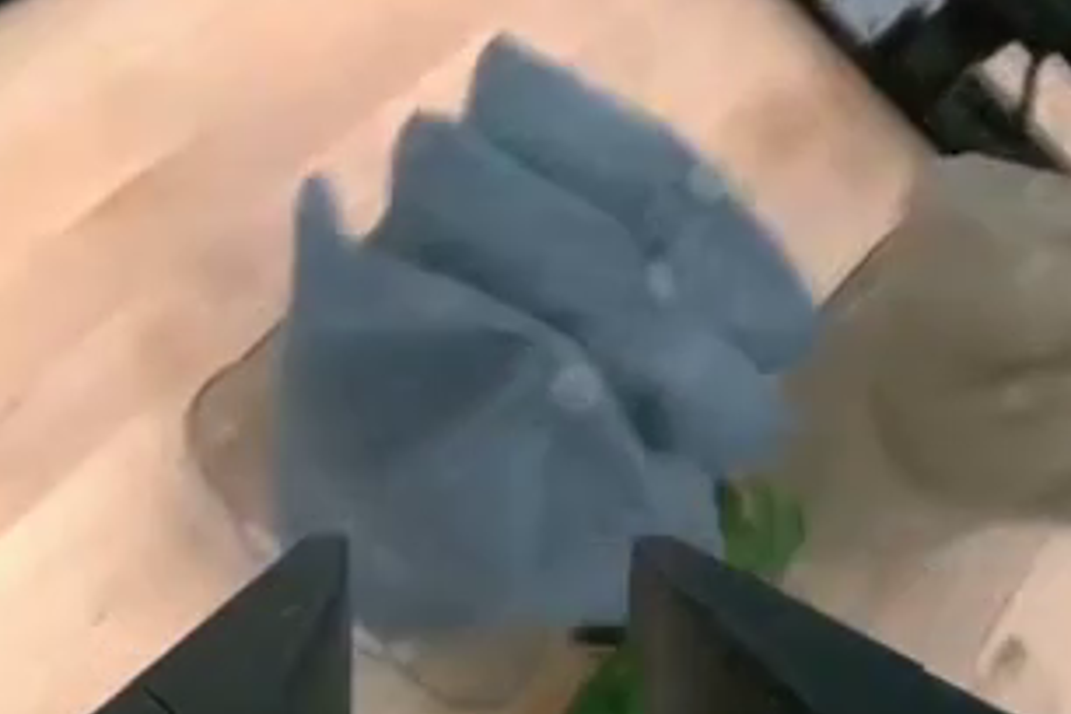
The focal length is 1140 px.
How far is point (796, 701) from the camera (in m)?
0.071
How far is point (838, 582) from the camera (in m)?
0.622
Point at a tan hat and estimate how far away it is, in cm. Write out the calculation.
Position in the image: (1030, 383)
Endpoints: (1039, 519), (1058, 177)
Size in pixels = √((1058 - 1039)² + (519 - 177)²) = 343 px
Real size ≈ 15.8 cm
Distance = focal length × real size / size in pixels = 1140 × 15.8 / 343 = 52.5 cm
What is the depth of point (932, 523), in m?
0.604
